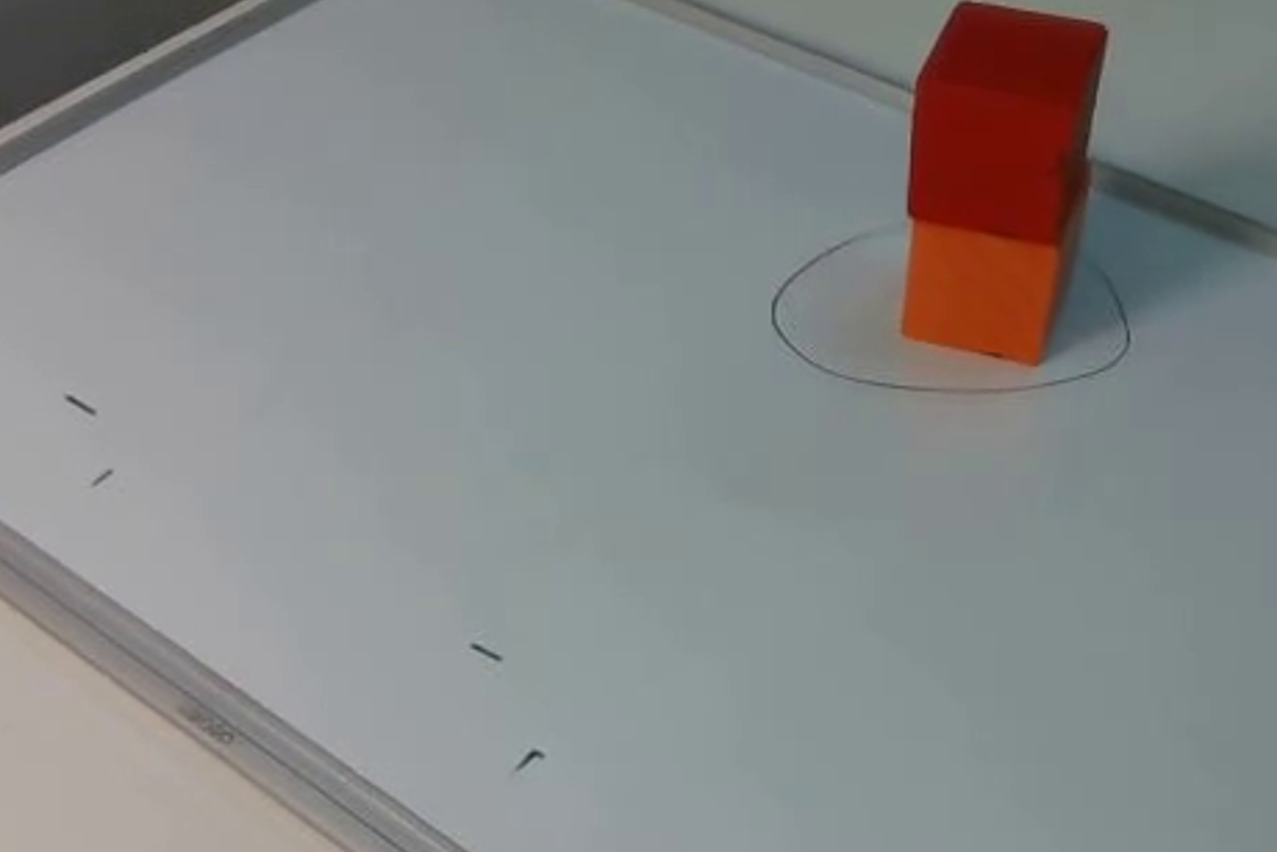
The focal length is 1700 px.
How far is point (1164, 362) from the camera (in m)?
0.59
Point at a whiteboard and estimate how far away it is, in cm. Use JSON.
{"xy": [989, 739], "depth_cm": 48.7}
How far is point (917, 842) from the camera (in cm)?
46.5
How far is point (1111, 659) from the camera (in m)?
0.51
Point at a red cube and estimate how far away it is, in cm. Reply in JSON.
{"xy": [1009, 79], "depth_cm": 52.5}
